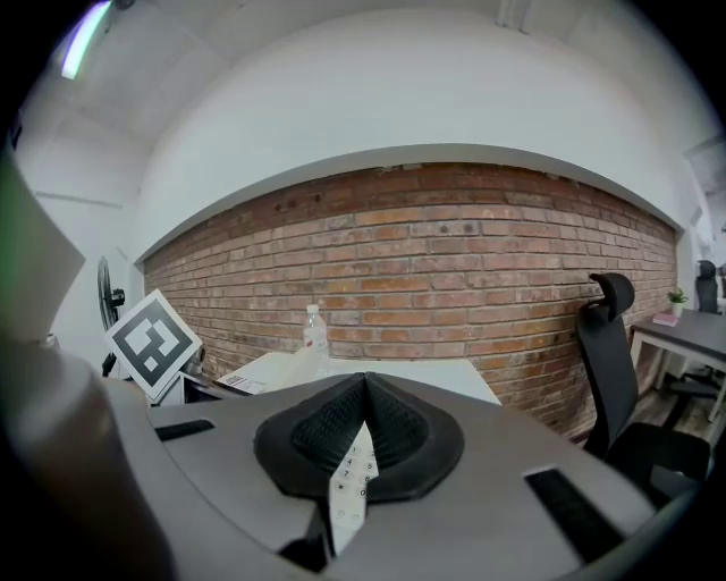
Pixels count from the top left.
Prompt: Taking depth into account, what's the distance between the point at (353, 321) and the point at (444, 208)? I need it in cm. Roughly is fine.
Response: 51

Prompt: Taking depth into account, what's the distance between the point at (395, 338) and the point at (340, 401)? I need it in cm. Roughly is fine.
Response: 53

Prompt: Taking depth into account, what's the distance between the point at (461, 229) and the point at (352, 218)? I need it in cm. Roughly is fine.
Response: 38

